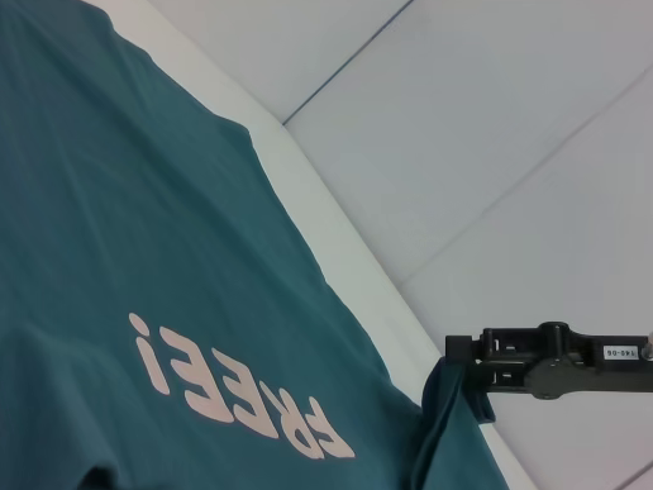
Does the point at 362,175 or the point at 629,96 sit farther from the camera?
point at 362,175
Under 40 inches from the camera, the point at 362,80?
no
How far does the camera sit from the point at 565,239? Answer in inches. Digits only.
38.1
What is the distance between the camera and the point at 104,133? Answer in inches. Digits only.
19.8
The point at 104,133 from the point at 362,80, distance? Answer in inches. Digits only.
30.0
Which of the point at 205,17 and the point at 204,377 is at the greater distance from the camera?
point at 205,17
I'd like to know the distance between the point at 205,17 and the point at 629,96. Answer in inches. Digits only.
22.4
